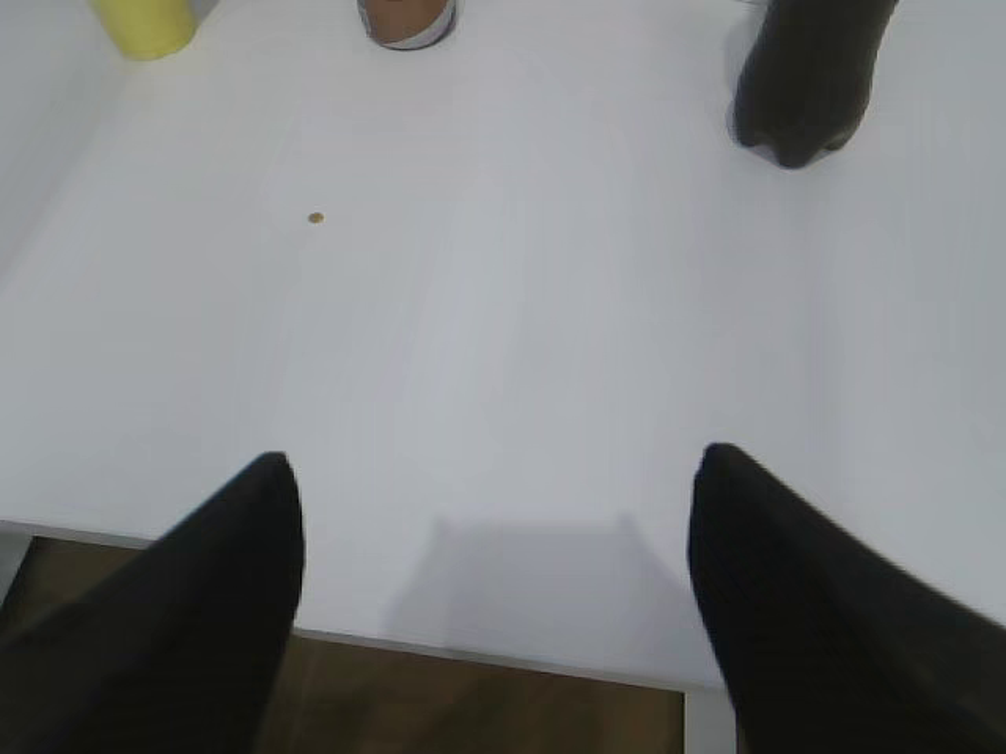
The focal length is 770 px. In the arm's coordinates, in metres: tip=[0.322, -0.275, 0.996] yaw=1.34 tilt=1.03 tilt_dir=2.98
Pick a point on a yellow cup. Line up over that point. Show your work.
Yellow cup: at (148, 30)
Spot straight below the gripper: (551, 707)
Offset right in the picture ≈ -0.200 m
Offset up in the picture ≈ 0.344 m
Picture right, in the arm's axes = (cos(yaw), sin(yaw)) = (cos(1.34), sin(1.34)) = (0.229, 0.973)
Picture up, in the arm's axes = (-sin(yaw), cos(yaw)) = (-0.973, 0.229)
Move = offset right × picture right + offset up × picture up = -0.200 × (0.229, 0.973) + 0.344 × (-0.973, 0.229) = (-0.381, -0.116) m
Target = tip + move = (0.322, -0.275) + (-0.381, -0.116) = (-0.059, -0.391) m
Length of the move = √((-0.381)² + (-0.116)²) = 0.398 m
Lined up already (within 0.02 m)? 0.398 ≥ 0.02, so no
